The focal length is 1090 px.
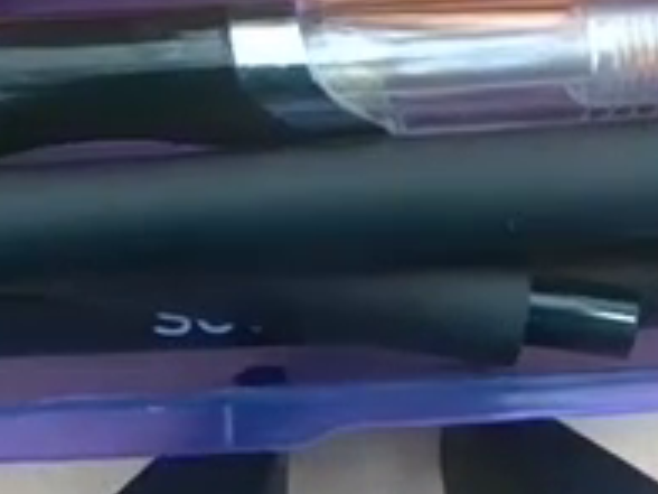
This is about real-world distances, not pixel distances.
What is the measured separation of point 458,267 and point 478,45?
0.018m

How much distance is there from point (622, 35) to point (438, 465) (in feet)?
0.165

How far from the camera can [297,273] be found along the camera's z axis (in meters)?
0.087

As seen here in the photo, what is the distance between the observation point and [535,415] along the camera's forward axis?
0.096m

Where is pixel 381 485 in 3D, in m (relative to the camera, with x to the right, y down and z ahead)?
(0.005, 0.025, 0.114)

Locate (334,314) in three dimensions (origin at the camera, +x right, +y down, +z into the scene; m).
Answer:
(0.000, 0.006, 0.090)

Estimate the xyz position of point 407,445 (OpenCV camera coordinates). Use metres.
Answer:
(0.008, 0.021, 0.114)

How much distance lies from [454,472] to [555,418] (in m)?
0.011

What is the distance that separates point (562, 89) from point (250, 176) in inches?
0.99

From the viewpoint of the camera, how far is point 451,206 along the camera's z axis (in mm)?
84

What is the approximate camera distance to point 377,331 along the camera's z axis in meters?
0.090

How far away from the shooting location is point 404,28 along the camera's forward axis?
8.4 cm

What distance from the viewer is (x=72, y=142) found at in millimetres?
85

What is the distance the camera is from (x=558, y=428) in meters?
0.094

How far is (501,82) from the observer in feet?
0.277

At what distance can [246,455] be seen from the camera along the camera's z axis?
0.284 feet

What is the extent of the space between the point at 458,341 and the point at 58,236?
0.033 metres
